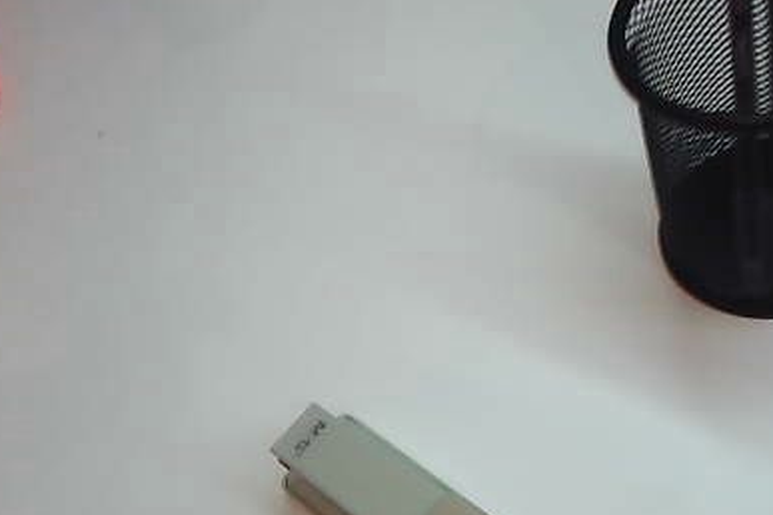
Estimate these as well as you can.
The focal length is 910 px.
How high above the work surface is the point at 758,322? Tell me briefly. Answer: Its height is 0.0 cm.
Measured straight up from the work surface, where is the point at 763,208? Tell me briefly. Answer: Its height is 4.9 cm.
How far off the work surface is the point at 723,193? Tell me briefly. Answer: It's 5.5 cm up.
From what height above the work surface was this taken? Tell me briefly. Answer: The camera is at 28.2 cm.
